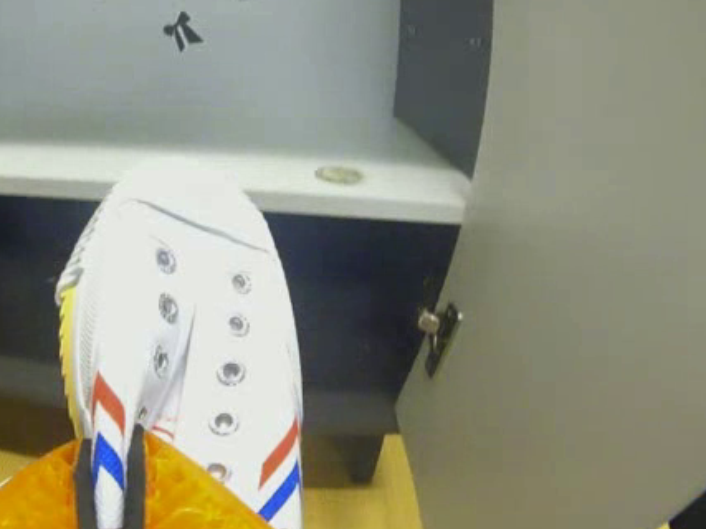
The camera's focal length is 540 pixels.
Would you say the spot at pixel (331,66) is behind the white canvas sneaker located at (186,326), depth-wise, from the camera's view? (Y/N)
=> Y
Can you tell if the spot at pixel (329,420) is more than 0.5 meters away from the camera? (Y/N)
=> N
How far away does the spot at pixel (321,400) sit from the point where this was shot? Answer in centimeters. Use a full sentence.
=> Measured from the camera, the spot at pixel (321,400) is 42.9 centimeters away.
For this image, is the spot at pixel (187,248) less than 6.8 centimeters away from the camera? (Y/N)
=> N
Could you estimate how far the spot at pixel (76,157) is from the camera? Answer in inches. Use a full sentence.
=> The spot at pixel (76,157) has a depth from the camera of 13.0 inches.
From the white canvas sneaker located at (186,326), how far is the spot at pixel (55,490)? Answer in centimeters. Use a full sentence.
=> The 3D distance between the white canvas sneaker located at (186,326) and the spot at pixel (55,490) comes to 7.3 centimeters.
